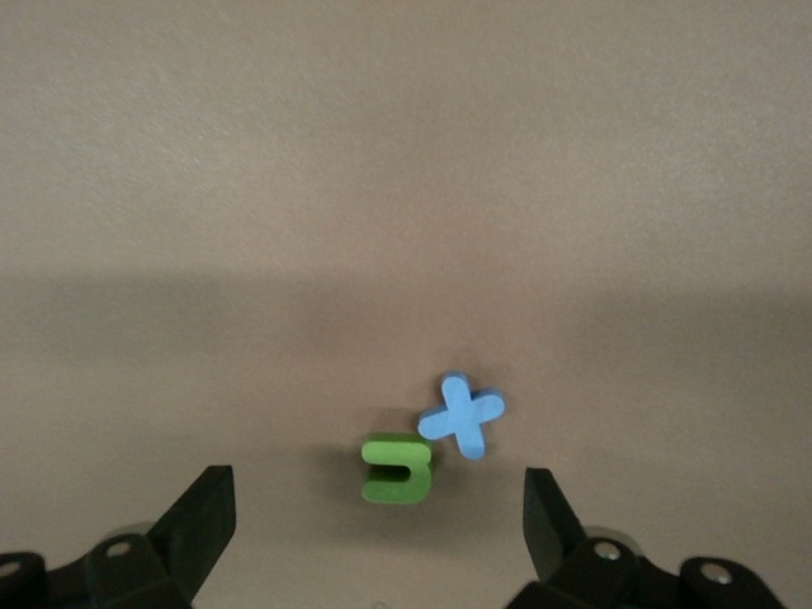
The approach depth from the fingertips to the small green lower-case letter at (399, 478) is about 0.7cm.
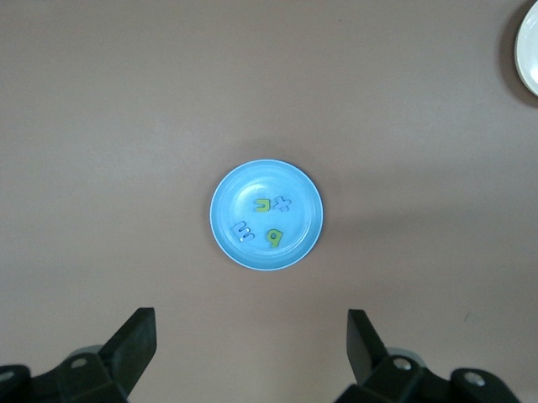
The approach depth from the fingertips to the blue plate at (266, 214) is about 43.5cm.
